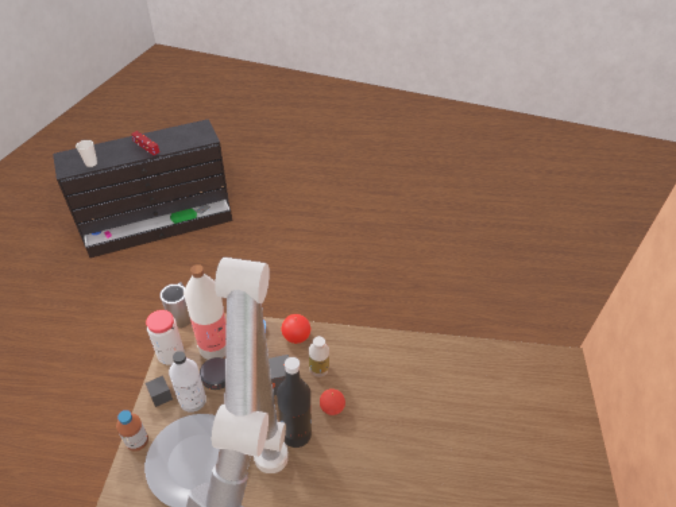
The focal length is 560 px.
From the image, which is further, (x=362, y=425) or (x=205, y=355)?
(x=205, y=355)

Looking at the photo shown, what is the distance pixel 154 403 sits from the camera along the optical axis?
54.14 inches

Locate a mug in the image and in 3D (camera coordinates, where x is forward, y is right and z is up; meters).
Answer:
[176,308], at (1.513, -0.447, -0.156)

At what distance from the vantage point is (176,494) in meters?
1.217

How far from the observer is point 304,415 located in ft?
4.045

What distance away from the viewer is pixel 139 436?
1270mm

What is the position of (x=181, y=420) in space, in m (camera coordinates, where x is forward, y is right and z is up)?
(1.347, -0.390, -0.419)

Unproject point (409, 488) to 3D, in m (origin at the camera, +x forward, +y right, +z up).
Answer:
(1.264, 0.162, -0.541)

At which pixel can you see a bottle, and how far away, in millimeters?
[186,383], 1294 millimeters

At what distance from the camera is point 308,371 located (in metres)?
1.483

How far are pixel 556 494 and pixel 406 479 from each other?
1.086 ft

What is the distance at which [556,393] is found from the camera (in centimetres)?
146.4

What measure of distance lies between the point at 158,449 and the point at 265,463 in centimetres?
26.6

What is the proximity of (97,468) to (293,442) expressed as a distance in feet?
4.417

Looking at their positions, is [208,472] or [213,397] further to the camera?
[213,397]

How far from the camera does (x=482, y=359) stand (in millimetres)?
1532

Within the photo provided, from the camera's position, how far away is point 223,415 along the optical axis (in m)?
0.766

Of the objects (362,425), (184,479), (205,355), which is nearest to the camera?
(184,479)

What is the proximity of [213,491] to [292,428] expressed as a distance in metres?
0.484
